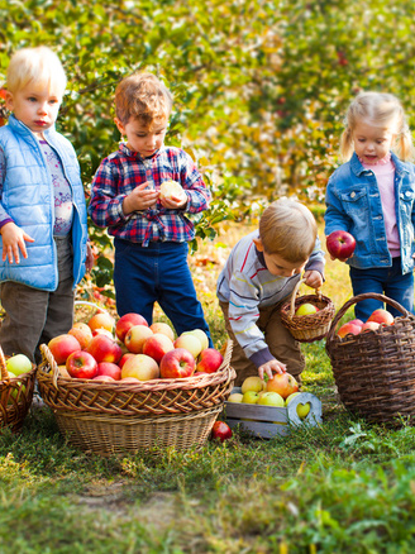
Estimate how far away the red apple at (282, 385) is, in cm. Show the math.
Endpoints: (265, 384), (297, 384)
Actual span: about 14.6 cm
Span in the image = 297 - 265 = 32 px
Focal length: about 720 px
Distance = focal length * actual span / span in the image = 720 * 14.6 / 32 = 328.5 cm
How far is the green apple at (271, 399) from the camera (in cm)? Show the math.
Endpoints: (257, 399), (285, 403)
Actual span: about 12.4 cm
Span in the image = sqrt((285 - 257)^2 + (403 - 399)^2) = 28 px
Distance = focal length * actual span / span in the image = 720 * 12.4 / 28 = 318.9 cm
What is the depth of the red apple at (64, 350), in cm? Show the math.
Endpoints: (54, 358), (77, 339)
Actual span: about 13.0 cm
Span in the image = sqrt((77 - 54)^2 + (358 - 339)^2) = 30 px
Distance = focal length * actual span / span in the image = 720 * 13.0 / 30 = 312.0 cm
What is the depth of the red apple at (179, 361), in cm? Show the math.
Endpoints: (160, 363), (195, 363)
Actual span: about 14.8 cm
Span in the image = 195 - 160 = 35 px
Distance = focal length * actual span / span in the image = 720 * 14.8 / 35 = 304.5 cm
